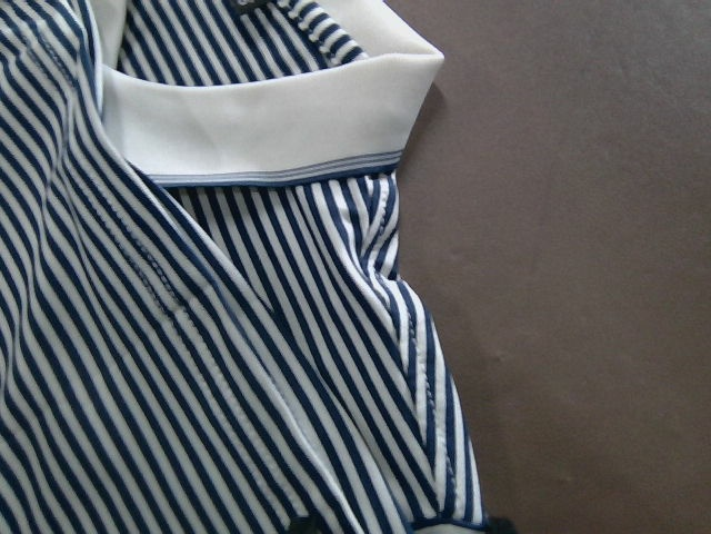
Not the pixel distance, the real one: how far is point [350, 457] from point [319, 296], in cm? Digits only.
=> 5.0
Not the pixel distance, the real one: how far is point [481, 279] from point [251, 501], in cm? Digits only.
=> 9.9
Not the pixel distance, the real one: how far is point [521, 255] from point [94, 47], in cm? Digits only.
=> 17.1
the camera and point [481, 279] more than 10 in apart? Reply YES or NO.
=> NO
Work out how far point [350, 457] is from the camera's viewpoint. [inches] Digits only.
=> 6.0
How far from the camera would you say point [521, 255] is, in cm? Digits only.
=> 17.0
